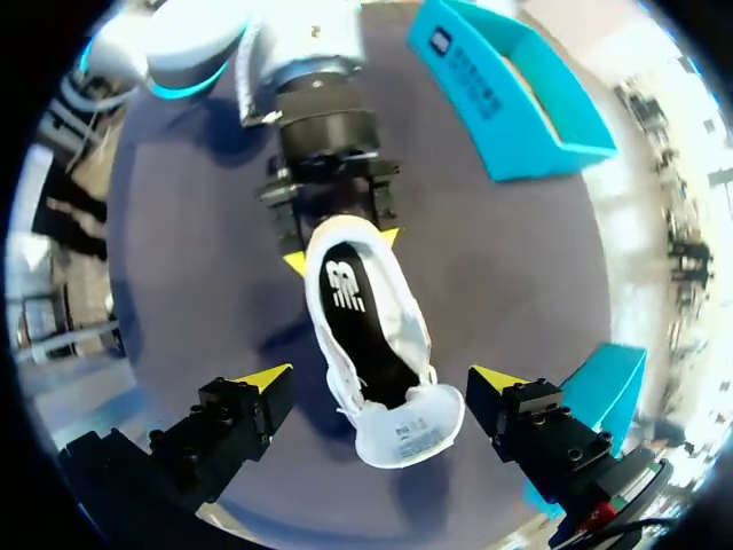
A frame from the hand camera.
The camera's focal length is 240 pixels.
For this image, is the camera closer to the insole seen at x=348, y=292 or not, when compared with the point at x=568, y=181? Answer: yes
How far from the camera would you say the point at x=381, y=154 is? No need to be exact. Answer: 29 cm
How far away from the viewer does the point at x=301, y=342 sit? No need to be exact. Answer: 27 cm
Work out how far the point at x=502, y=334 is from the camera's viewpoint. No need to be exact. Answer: 32 cm
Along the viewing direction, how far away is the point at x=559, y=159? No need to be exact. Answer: 24 cm
